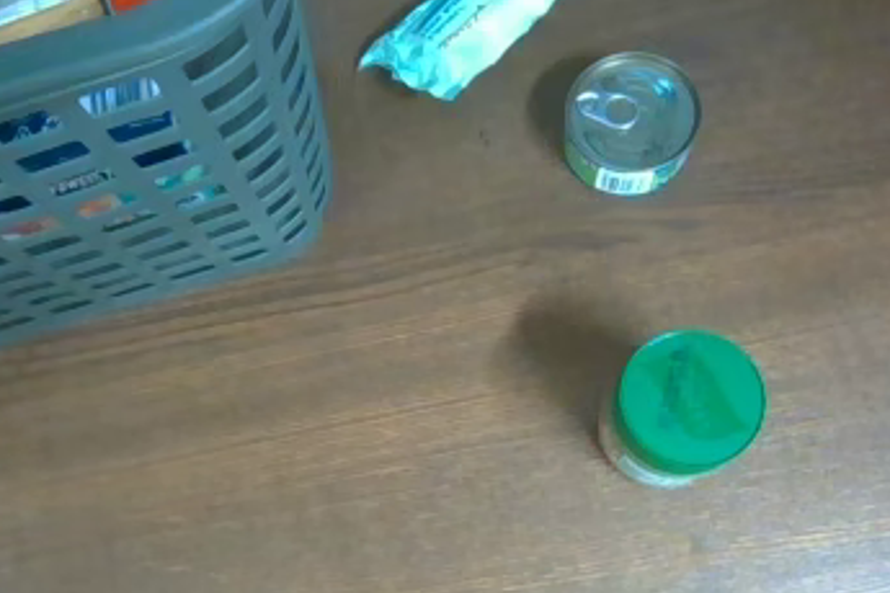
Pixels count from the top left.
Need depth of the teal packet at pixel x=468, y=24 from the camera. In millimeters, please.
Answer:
around 499 millimeters
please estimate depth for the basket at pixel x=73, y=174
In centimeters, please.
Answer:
around 31.3 centimeters
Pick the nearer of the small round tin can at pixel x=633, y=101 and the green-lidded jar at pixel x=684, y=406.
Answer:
the green-lidded jar
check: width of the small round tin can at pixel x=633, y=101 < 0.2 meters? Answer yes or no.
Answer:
yes
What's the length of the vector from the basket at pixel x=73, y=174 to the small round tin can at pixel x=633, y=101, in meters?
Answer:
around 0.319 meters
